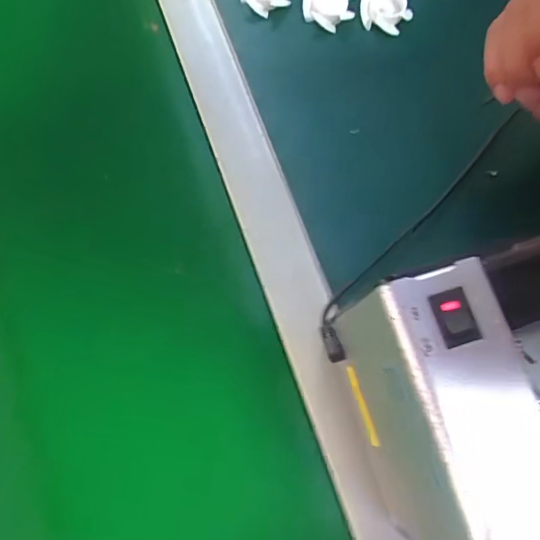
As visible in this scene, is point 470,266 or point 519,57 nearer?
point 470,266

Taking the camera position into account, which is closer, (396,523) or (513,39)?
(513,39)

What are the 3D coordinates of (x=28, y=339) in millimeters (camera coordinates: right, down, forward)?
(-344, 97, 714)

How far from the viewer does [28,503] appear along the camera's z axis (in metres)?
0.595

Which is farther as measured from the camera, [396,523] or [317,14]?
[317,14]

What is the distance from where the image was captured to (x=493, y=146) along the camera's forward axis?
354mm

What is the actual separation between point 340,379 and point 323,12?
0.274m

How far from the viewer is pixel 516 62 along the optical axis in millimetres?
246

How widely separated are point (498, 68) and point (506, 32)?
18 mm

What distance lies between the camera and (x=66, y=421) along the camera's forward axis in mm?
685

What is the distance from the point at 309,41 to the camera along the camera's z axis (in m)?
0.388

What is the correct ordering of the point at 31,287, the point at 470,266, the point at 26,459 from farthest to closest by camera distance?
the point at 31,287, the point at 26,459, the point at 470,266

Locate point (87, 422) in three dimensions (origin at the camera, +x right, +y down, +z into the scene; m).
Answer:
(-0.255, 0.212, 0.708)

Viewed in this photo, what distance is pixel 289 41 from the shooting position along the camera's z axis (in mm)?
388

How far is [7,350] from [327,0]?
1.966 feet

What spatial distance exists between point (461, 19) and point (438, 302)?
1.112ft

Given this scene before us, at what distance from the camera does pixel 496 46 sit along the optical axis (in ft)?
0.849

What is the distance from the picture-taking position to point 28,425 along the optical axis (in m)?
0.666

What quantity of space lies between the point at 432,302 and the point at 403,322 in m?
0.014

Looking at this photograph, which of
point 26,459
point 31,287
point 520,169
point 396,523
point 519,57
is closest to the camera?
point 519,57

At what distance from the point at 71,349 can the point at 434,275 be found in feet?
2.163

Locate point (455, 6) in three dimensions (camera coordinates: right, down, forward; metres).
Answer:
(0.158, -0.224, 0.409)

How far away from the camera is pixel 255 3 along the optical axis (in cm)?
37.7
